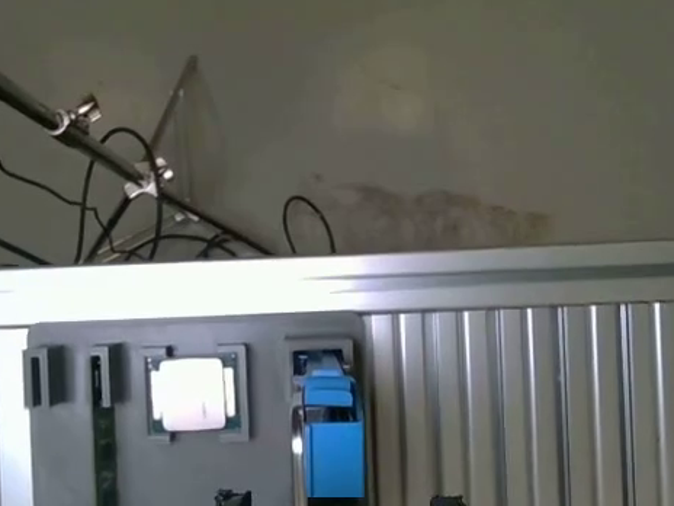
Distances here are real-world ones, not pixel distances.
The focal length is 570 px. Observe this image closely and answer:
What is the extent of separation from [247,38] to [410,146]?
0.415m

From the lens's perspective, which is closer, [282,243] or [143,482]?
[143,482]

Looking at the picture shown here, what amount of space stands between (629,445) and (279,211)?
3.021 feet

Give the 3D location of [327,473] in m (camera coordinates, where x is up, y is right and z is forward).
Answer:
(-0.075, -0.003, 0.191)

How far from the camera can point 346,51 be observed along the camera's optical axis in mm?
1249

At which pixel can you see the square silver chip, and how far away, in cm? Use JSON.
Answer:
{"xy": [195, 394], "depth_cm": 32.3}

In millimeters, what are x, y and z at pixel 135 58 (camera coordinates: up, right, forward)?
(414, -430, 1218)

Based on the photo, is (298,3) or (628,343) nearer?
(628,343)

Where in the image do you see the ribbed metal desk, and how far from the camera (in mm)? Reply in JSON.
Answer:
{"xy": [557, 420], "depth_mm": 359}

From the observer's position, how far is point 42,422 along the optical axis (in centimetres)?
32.9

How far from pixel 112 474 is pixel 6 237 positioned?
1.030 m

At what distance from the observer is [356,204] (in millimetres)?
1218

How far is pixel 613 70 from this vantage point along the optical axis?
4.205ft

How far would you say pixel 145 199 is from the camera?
1.116 metres

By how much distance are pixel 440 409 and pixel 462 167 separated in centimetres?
94.8

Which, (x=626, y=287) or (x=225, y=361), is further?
(x=626, y=287)

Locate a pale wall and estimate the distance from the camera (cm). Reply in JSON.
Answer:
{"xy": [484, 85], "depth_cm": 126.2}

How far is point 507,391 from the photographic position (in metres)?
0.358

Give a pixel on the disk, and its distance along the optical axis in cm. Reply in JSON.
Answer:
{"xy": [331, 441], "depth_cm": 19.2}

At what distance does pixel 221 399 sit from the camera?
0.324 meters

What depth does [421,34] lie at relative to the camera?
1.265 metres

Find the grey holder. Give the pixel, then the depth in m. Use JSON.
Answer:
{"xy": [268, 354], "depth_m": 0.342}
